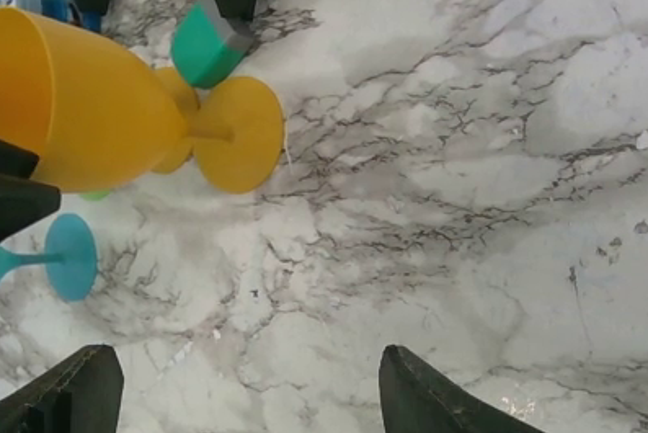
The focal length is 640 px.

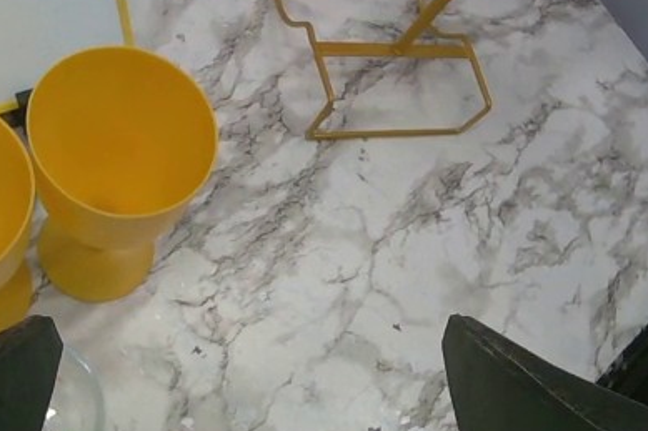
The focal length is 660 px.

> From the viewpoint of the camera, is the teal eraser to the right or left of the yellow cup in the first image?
right
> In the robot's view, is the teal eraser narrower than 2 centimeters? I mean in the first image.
no
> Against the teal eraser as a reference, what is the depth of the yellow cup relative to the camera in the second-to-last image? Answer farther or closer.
closer
